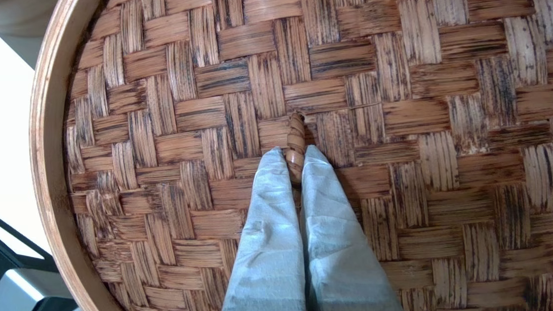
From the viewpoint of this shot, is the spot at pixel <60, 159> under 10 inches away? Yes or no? Yes
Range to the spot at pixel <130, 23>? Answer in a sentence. Its depth is about 6.2 inches.
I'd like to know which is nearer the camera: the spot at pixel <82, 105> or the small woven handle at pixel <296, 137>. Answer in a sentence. The small woven handle at pixel <296, 137> sits closer.
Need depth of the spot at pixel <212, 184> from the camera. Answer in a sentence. I'd estimate 5.9 inches.
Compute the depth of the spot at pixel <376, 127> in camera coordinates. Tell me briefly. Roughly 5.1 inches from the viewpoint.
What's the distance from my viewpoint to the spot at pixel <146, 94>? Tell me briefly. 6.1 inches.
